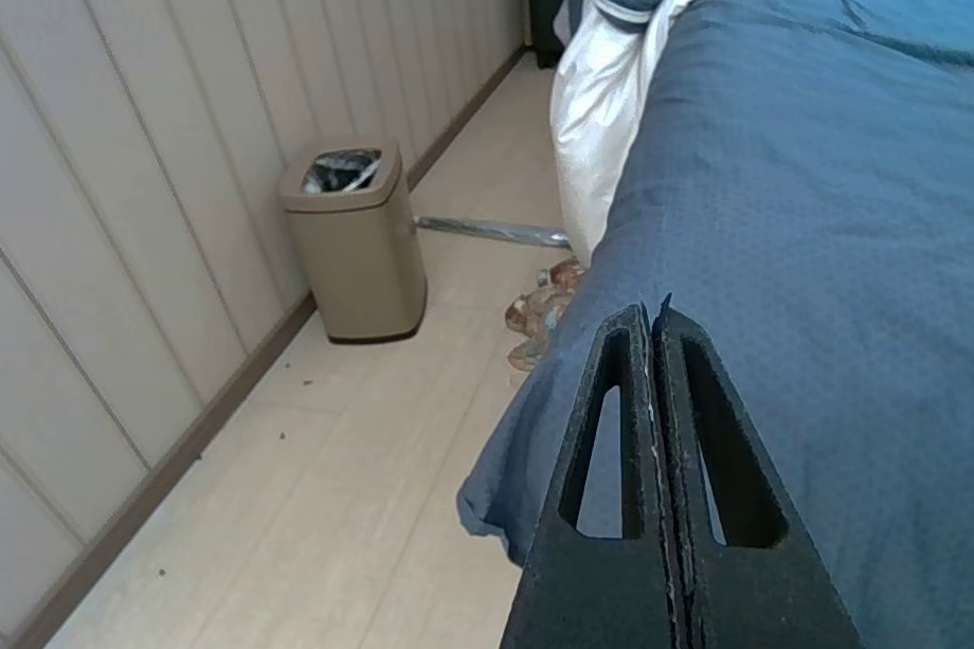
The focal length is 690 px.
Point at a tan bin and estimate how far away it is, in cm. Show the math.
Location: (355, 242)
Endpoints: (333, 141), (374, 342)
Apparent size = √((374 − 333)² + (342 − 141)²) = 205 px
Physical size ≈ 30.7 cm
Depth = focal length × physical size / apparent size = 690 × 30.7 / 205 = 103.3 cm
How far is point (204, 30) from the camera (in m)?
0.844
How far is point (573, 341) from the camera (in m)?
0.337
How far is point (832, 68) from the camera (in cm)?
54.2
